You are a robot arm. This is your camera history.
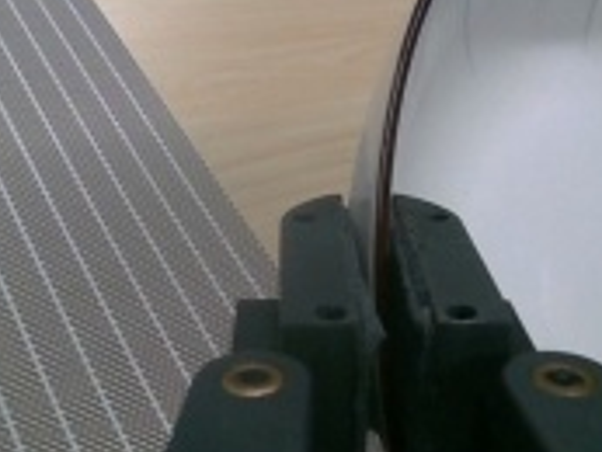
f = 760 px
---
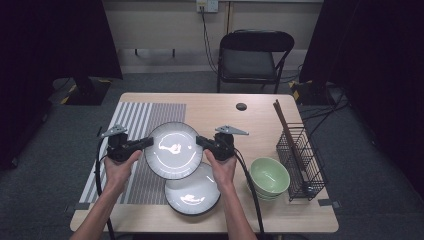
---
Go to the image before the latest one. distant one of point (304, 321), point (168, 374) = point (168, 374)
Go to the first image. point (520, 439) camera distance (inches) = 3
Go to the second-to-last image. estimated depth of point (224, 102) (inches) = 13
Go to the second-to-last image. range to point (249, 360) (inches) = 3
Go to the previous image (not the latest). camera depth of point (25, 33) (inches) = 12
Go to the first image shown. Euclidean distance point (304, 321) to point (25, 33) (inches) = 11
